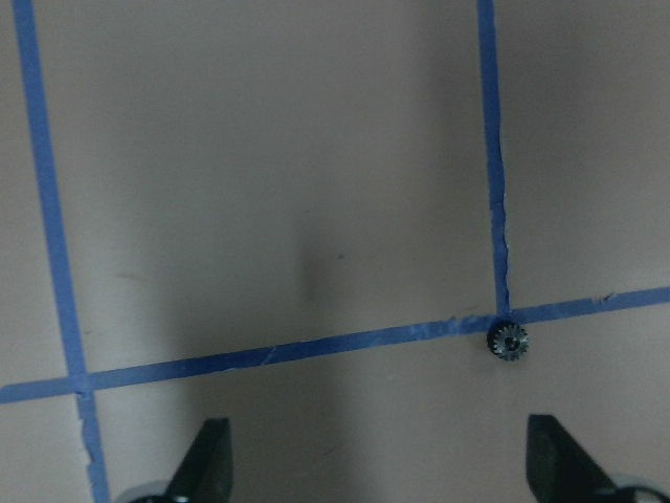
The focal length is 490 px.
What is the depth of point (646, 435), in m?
0.29
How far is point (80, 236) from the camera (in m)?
0.25
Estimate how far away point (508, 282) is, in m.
0.27
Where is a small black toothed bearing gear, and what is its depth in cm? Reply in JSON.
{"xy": [508, 337], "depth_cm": 27.5}
